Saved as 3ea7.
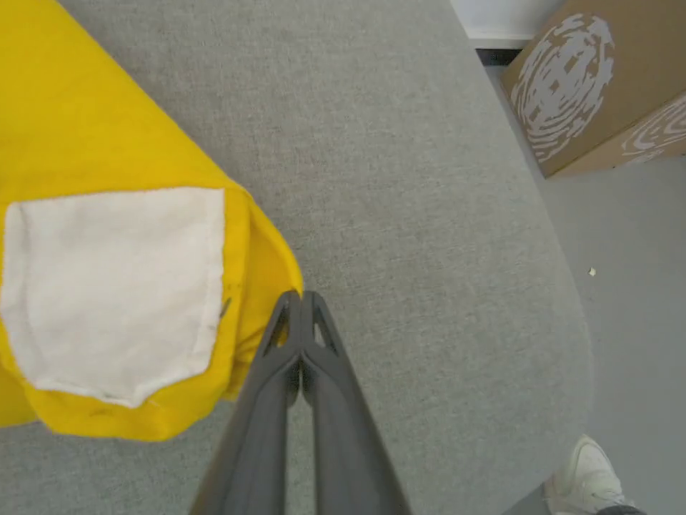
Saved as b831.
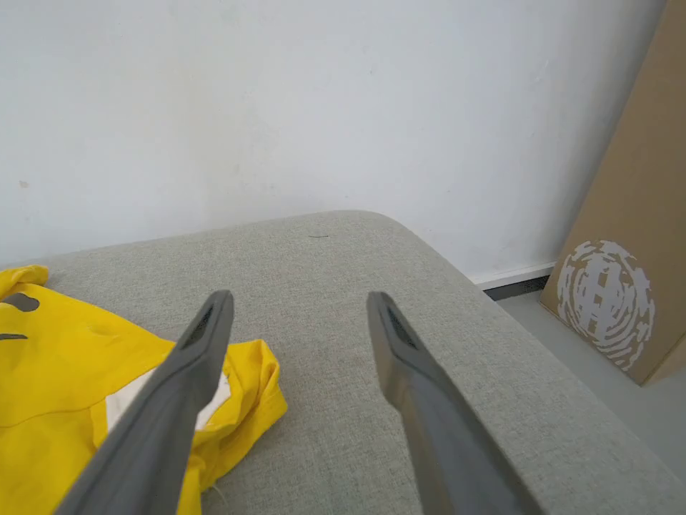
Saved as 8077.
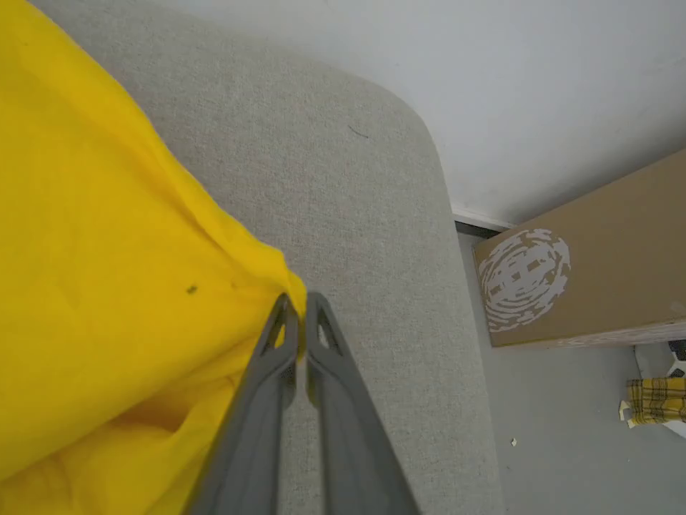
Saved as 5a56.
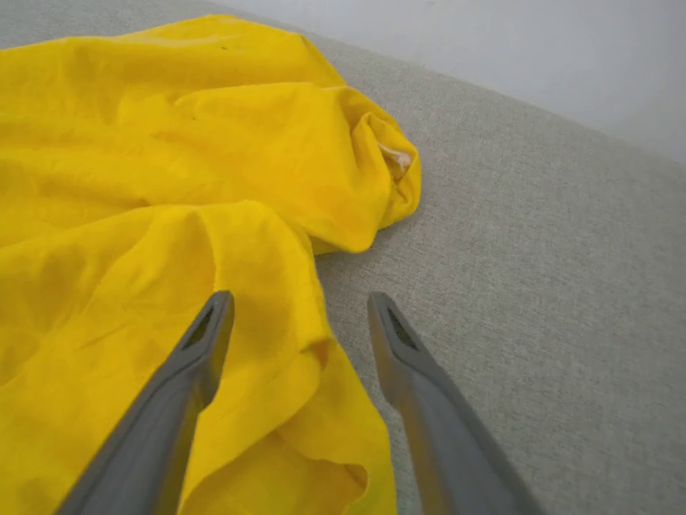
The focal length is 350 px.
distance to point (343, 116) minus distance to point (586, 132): -4.1 inches
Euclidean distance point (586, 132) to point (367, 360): 10.1 inches
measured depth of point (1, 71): 6.3 inches
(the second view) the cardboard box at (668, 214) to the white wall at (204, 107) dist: 26.3 inches
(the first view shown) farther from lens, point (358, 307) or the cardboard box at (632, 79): the cardboard box at (632, 79)
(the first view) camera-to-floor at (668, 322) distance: 26.5 inches
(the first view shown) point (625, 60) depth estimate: 21.1 inches
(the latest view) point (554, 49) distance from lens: 14.0 inches
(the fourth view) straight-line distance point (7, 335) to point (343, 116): 6.8 inches
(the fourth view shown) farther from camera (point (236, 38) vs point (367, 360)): point (236, 38)
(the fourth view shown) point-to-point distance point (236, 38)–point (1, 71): 5.1 inches
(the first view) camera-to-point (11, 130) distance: 4.1 inches
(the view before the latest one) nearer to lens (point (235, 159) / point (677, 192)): point (235, 159)
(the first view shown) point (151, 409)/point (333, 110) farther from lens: point (333, 110)
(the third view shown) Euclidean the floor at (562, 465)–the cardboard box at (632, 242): 18.9 inches
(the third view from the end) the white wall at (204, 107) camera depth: 16.6 inches
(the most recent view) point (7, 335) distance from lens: 4.7 inches
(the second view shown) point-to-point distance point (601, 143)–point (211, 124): 26.8 inches
